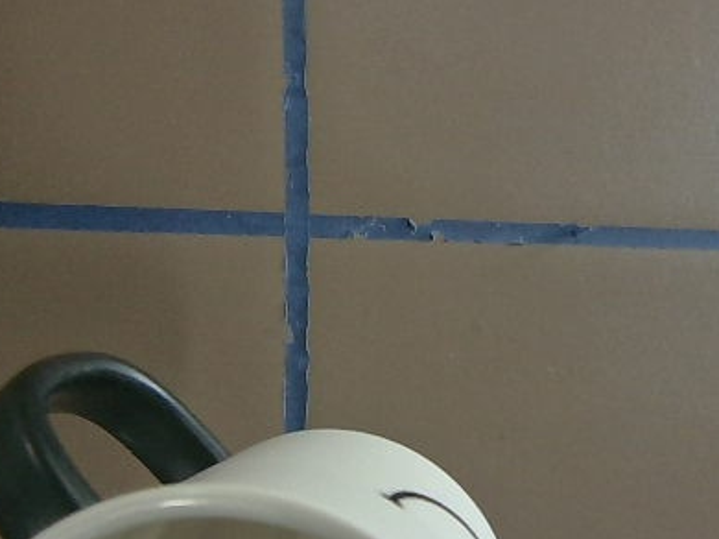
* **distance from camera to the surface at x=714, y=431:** 39.3 centimetres.
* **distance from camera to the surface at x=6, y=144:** 32.8 centimetres.
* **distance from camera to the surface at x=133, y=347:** 33.2 centimetres.
